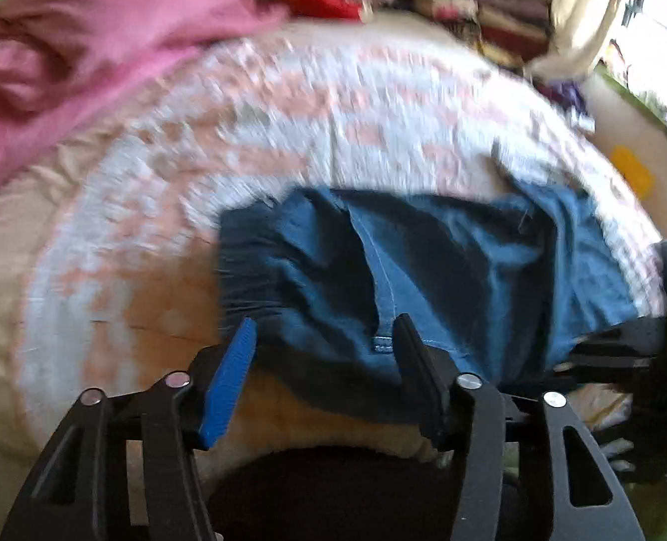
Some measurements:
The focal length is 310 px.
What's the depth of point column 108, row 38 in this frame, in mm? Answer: 208 mm
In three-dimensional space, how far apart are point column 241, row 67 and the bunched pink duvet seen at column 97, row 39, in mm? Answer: 274 mm
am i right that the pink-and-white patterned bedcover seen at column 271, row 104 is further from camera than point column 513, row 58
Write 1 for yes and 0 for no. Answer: 0
